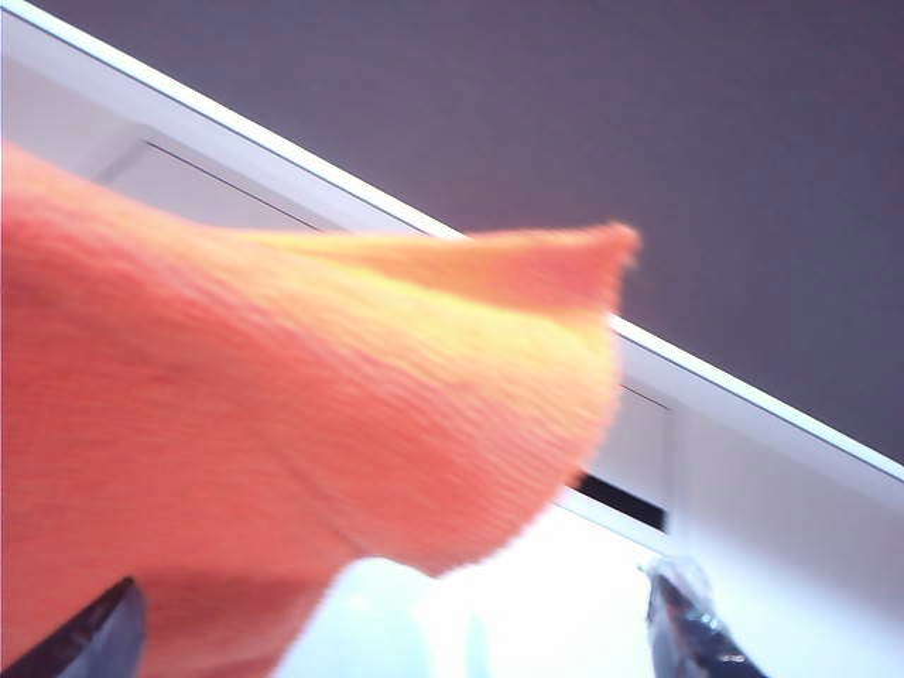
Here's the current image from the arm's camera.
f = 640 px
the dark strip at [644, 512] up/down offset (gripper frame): down: 20.5 centimetres
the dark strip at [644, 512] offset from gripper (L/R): right: 11.4 centimetres
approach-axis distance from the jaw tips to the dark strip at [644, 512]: 21.1 centimetres
